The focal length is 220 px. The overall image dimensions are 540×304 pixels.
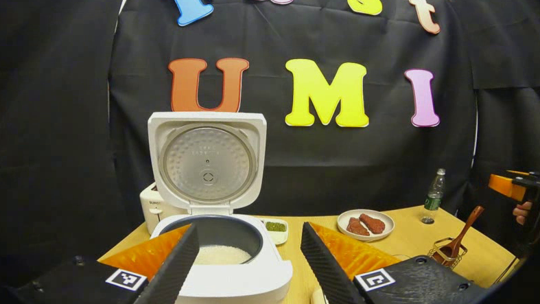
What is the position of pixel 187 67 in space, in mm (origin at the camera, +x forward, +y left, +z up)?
(740, 316, 364)

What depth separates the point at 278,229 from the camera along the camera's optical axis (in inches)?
25.20

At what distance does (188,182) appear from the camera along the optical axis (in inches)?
16.12

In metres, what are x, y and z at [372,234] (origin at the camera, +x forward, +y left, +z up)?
(0.582, -0.316, -0.295)

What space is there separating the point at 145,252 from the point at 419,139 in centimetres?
105.6

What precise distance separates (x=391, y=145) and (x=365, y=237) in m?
0.48

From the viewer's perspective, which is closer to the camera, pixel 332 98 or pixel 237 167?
pixel 237 167

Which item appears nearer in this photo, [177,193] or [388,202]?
[177,193]

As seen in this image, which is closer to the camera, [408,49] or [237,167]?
[237,167]

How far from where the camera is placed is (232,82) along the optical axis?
2.523 ft

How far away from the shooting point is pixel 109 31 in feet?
1.91

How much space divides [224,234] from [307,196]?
49.7 cm

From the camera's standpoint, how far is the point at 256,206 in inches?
32.98

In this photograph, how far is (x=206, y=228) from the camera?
1.344 ft

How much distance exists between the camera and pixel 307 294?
36.4cm

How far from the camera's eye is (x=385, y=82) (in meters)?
0.80

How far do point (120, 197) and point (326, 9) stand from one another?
1270 millimetres

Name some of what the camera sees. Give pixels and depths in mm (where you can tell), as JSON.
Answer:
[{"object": "dark inner pot", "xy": [221, 254]}, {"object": "wooden table", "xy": [409, 235], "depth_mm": 552}, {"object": "white rice cooker", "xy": [224, 286], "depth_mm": 209}]
